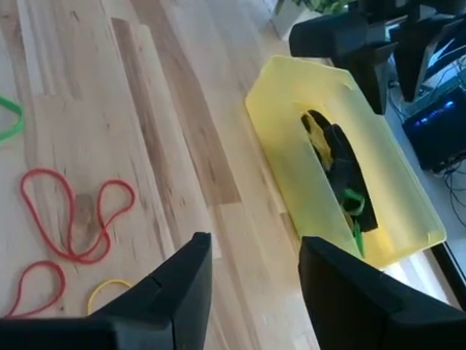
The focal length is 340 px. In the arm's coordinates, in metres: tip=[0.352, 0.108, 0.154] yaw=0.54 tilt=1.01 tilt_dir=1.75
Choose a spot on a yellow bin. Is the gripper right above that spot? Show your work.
Yellow bin: pixel (300, 86)
Where the gripper would land: (127, 322)
Offset right in the image ≈ 0.173 m
Offset up in the image ≈ 0.309 m
Image right, in the arm's axes = (cos(yaw), sin(yaw)) = (cos(0.54), sin(0.54)) = (0.858, 0.514)
Image up, in the arm's axes = (-sin(yaw), cos(yaw)) = (-0.514, 0.858)
Move = offset right * image right + offset up * image up = 0.173 * (0.858, 0.514) + 0.309 * (-0.514, 0.858) = (-0.010, 0.354) m
New position = tip + move = (0.352, 0.108) + (-0.010, 0.354) = (0.342, 0.462) m
Length of the move = sqrt((-0.010)^2 + 0.354^2) = 0.354 m
Lined up (within 0.02 m)? 0.354 >= 0.02, so no
